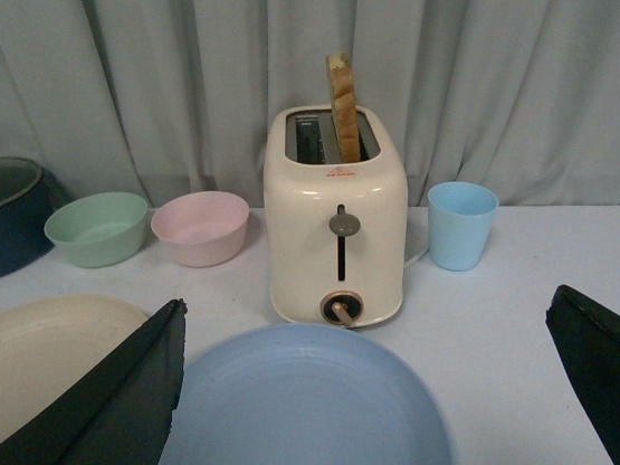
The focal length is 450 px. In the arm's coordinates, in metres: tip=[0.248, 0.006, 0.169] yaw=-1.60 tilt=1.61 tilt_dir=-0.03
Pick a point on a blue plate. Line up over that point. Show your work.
Blue plate: pixel (303, 404)
Where the gripper would land: below the picture
Gap right in the picture ≈ -0.024 m
Gap up in the picture ≈ 0.163 m
Picture right, in the arm's axes = (cos(yaw), sin(yaw)) = (cos(-1.60), sin(-1.60)) = (-0.029, -1.000)
Picture up, in the arm's axes = (-sin(yaw), cos(yaw)) = (1.000, -0.029)
Move = gap right × picture right + gap up × picture up = -0.024 × (-0.029, -1.000) + 0.163 × (1.000, -0.029) = (0.164, 0.019) m
Goal = tip + move = (0.248, 0.006) + (0.164, 0.019) = (0.412, 0.025) m
Distance to move = √(0.164² + 0.019²) = 0.165 m
Lined up before the move (within 0.02 m)? 0.165 ≥ 0.02, so no
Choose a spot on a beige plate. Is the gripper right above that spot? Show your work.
Beige plate: pixel (35, 359)
Where the gripper would land: below the picture
Gap right in the picture ≈ -0.269 m
Gap up in the picture ≈ 0.210 m
Picture right, in the arm's axes = (cos(yaw), sin(yaw)) = (cos(-1.60), sin(-1.60)) = (-0.029, -1.000)
Picture up, in the arm's axes = (-sin(yaw), cos(yaw)) = (1.000, -0.029)
Move = gap right × picture right + gap up × picture up = -0.269 × (-0.029, -1.000) + 0.210 × (1.000, -0.029) = (0.218, 0.263) m
Goal = tip + move = (0.248, 0.006) + (0.218, 0.263) = (0.466, 0.269) m
Distance to move = √(0.218² + 0.263²) = 0.342 m
Lined up (within 0.02 m)? 0.342 ≥ 0.02, so no
